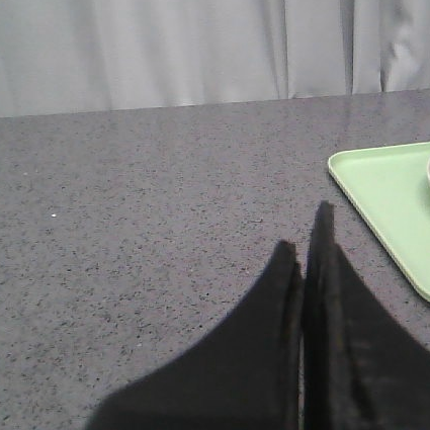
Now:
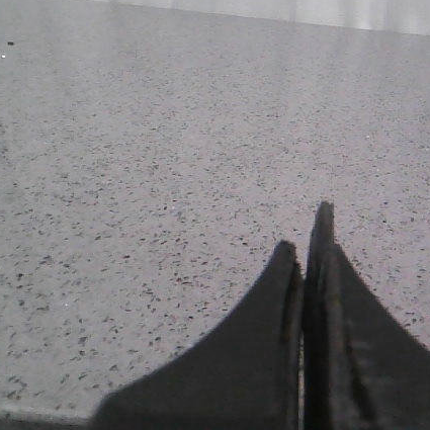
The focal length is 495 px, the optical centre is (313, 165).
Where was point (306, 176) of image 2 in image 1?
[127, 350]
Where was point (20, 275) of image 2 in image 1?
out of view
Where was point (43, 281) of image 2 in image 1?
out of view
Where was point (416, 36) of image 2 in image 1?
[237, 106]
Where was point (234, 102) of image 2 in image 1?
[47, 258]
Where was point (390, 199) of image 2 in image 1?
hidden
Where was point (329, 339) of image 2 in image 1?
on the gripper
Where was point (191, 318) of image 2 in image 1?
out of view
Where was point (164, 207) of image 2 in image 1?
out of view
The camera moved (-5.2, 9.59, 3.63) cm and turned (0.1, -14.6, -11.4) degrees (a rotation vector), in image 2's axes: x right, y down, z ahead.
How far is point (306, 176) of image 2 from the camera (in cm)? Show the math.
Same point in image 1: (127, 350)
Lens distortion: small
Without the rotation = (127, 350) rotated by (-0.1, 14.6, 11.4) degrees = (230, 313)
Disparity in y = 313 − 176 = 137 px
Pixels from centre = 313 − 165 = 148 px
Depth = (focal length × move down − pixels from centre × move ahead) ÷ disparity = (495 × 9.59 − 148 × 3.63) ÷ 137 = (4747.05 − 537.24) ÷ 137 = 4209.81 ÷ 137 = 30.7 cm
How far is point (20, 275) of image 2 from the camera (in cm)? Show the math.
Same point in image 1: out of view, so can't triangulate
Depth by eye ≈ 21.2 cm
